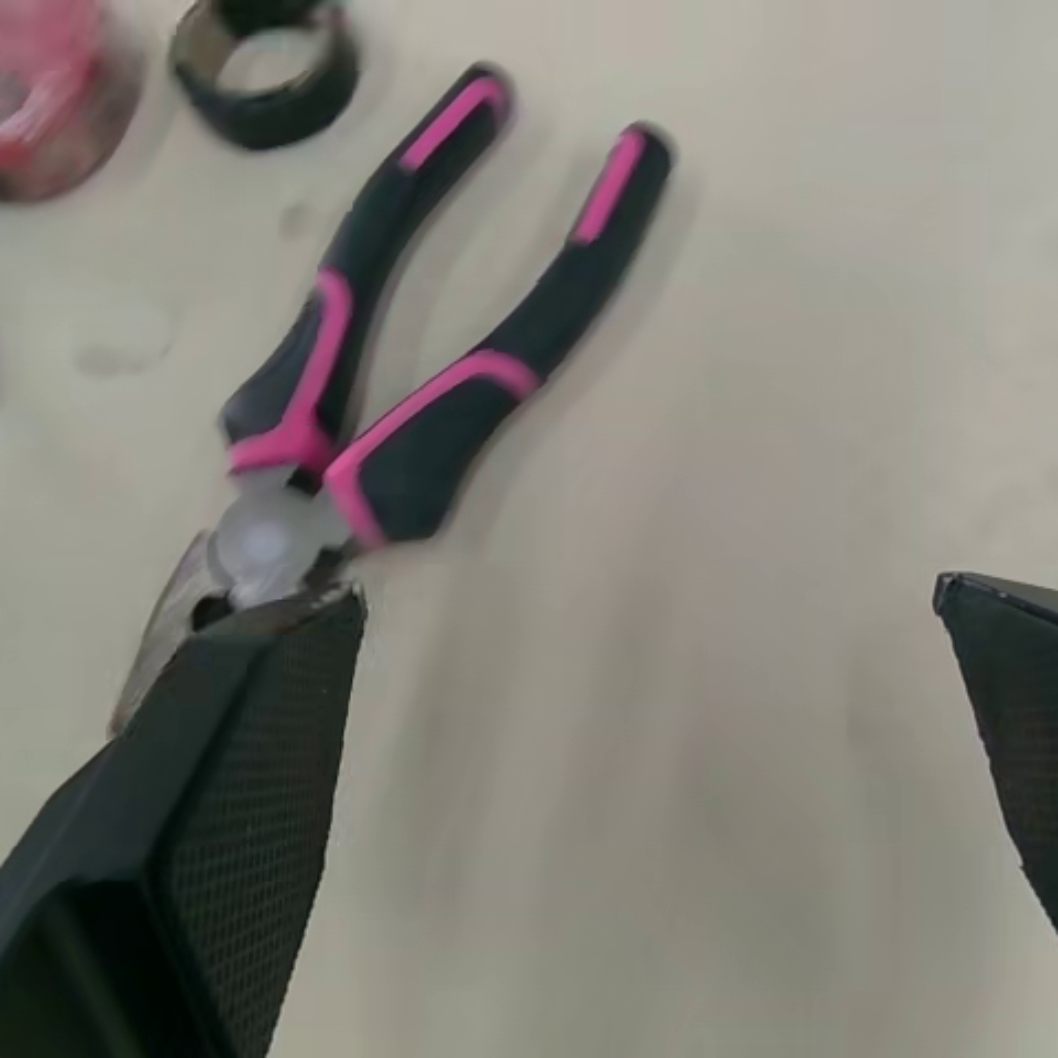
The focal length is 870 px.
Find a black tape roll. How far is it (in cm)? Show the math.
Location: (272, 120)
Opposite edges: (175, 74), (358, 74)
Size in pixels = 358 − 175 = 183 px
Physical size ≈ 4.3 cm
Depth = focal length × physical size ÷ size in pixels = 870 × 4.3 ÷ 183 = 20.4 cm
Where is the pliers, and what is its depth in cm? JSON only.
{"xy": [327, 497], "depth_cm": 15.8}
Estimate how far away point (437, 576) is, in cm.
16.1
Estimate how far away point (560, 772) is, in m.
0.147
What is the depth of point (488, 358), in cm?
16.0
